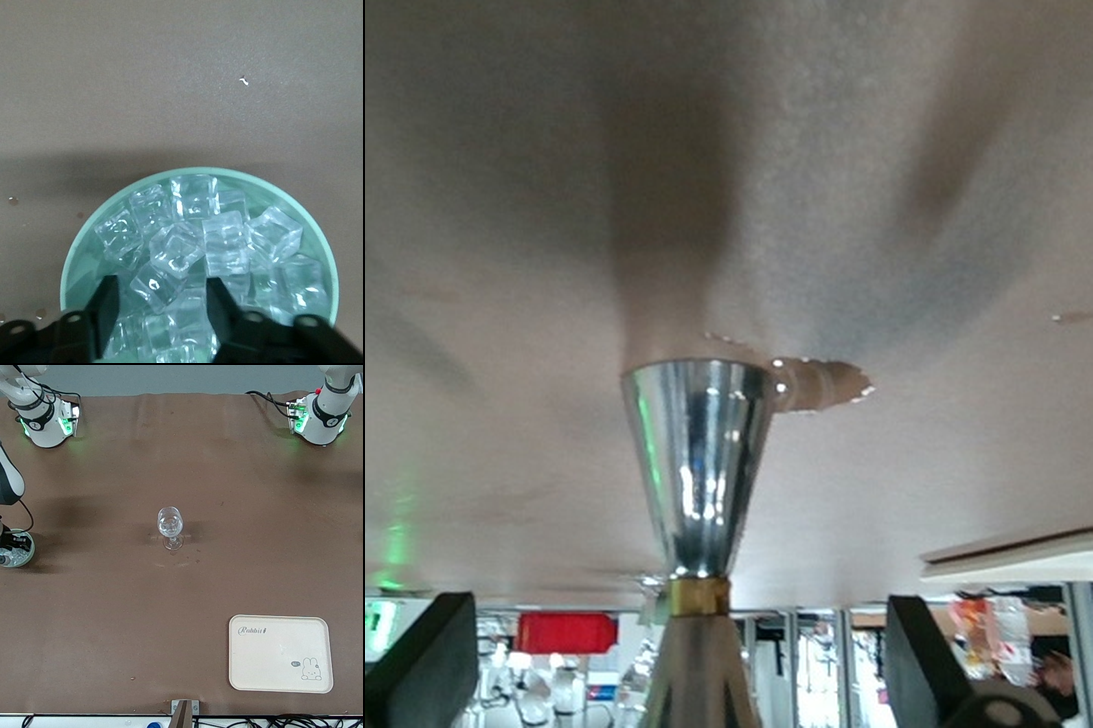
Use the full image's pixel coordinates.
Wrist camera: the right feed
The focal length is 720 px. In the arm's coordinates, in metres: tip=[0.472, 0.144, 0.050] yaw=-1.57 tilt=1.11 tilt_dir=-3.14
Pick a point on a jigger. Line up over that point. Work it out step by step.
Jigger: pixel (696, 471)
Spot straight below the gripper: (680, 614)
Error right in the picture ≈ 0.005 m
Error up in the picture ≈ 0.014 m
Picture right, in the arm's axes = (cos(yaw), sin(yaw)) = (cos(-1.57), sin(-1.57)) = (0.001, -1.000)
Picture up, in the arm's axes = (-sin(yaw), cos(yaw)) = (1.000, 0.001)
Move = error right × picture right + error up × picture up = 0.005 × (0.001, -1.000) + 0.014 × (1.000, 0.001) = (0.014, -0.005) m
Target = tip + move = (0.472, 0.144) + (0.014, -0.005) = (0.486, 0.139) m
Length of the move = √(0.014² + (-0.005)²) = 0.015 m
Lined up already (within 0.02 m)? 0.015 < 0.02, so yes
